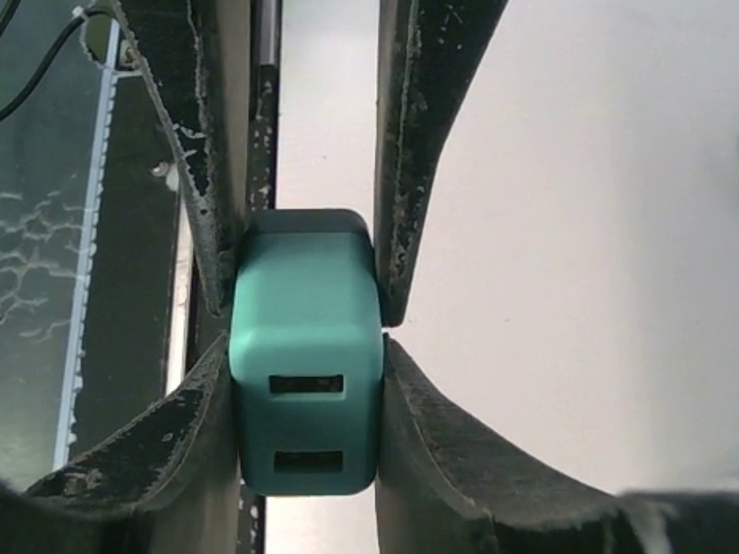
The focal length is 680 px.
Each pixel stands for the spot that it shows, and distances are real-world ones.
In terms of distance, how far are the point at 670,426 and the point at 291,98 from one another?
0.970 feet

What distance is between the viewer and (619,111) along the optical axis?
1.337 ft

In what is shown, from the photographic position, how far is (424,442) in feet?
0.298

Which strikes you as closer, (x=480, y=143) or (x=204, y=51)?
(x=204, y=51)

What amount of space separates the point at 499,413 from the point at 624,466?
0.065 metres

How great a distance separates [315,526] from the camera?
0.363 m

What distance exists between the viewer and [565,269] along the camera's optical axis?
38.4 centimetres

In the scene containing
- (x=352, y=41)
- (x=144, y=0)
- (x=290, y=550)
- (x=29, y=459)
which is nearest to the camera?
(x=144, y=0)

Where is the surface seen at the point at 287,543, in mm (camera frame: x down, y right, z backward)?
(143, -45, -363)

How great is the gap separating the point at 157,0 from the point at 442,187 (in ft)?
1.068

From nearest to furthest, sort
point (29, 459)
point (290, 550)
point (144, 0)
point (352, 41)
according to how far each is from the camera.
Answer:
point (144, 0) → point (290, 550) → point (29, 459) → point (352, 41)

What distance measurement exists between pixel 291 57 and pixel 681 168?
25.2 centimetres

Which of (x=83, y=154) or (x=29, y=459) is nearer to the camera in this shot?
(x=29, y=459)

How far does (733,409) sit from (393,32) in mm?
318

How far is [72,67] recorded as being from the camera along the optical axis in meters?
0.488

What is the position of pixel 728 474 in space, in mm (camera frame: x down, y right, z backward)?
(95, 172, -340)

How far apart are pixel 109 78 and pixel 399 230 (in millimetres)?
428

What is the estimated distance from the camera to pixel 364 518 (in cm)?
36.1

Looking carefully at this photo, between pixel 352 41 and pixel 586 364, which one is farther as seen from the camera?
pixel 352 41

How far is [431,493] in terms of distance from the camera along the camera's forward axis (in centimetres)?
7.4

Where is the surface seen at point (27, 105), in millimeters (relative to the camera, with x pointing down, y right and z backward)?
(-127, -253, -484)

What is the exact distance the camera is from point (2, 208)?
1.504 ft

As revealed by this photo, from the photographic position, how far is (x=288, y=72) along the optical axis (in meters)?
0.457
